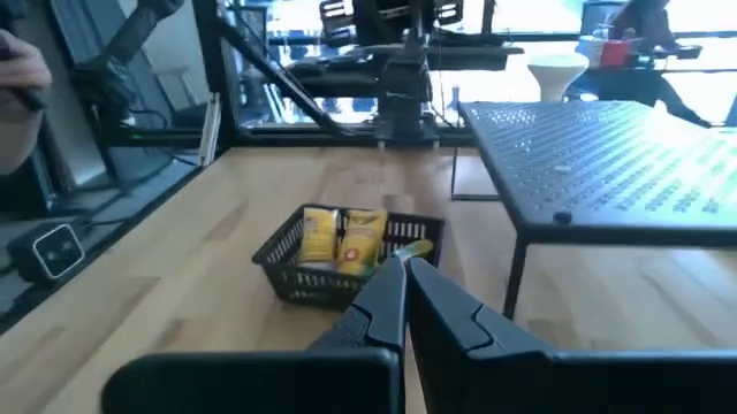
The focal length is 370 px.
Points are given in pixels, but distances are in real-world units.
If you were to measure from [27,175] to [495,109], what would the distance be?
2781 millimetres

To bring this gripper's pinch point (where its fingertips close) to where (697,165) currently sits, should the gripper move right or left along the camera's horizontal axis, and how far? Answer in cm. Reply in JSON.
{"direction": "right", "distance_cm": 22.6}

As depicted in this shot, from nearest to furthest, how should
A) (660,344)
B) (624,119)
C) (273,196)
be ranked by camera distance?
(660,344) → (624,119) → (273,196)

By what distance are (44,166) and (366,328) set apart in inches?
118.49

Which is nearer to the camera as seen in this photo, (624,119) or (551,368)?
(551,368)

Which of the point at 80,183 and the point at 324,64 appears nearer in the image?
the point at 324,64

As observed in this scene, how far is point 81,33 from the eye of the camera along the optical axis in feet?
7.011

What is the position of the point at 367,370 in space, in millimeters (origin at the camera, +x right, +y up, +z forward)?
(-1, -15, 35)

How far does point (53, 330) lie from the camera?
12.48 inches

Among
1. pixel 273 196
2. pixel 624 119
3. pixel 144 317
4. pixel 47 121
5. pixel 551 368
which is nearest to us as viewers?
pixel 551 368

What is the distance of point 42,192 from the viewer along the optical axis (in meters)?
2.210

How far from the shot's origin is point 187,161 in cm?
68.2

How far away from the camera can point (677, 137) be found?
32.9 centimetres

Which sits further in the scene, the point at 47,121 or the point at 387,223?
the point at 47,121

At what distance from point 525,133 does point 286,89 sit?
1.629ft

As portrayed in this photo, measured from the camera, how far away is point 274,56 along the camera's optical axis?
2.317 feet

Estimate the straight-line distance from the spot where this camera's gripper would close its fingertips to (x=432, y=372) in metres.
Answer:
0.036

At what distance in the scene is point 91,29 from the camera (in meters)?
2.185

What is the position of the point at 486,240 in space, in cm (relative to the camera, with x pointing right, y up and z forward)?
(13.1, -4.0, 43.9)

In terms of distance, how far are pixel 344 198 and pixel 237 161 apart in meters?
0.266

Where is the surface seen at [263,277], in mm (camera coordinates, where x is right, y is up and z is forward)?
(-115, -73, 381)

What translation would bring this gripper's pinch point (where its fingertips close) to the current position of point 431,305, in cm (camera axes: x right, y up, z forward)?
(0.1, -0.2, -3.3)

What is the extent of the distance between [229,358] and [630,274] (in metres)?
0.441

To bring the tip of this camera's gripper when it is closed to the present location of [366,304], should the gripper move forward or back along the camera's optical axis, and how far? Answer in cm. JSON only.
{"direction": "back", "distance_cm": 3.5}

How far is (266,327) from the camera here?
319 millimetres

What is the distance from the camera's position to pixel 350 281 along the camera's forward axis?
29.9 cm

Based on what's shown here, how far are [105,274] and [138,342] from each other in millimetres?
128
